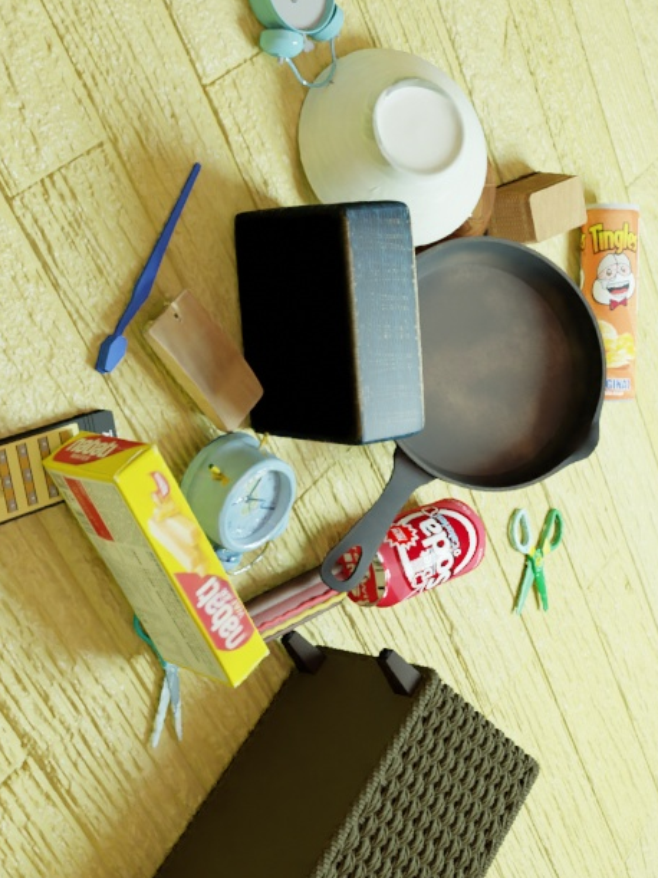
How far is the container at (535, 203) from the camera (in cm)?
132.2
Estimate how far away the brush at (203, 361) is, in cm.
102.7
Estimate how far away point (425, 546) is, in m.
1.168
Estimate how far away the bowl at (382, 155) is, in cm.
112.4
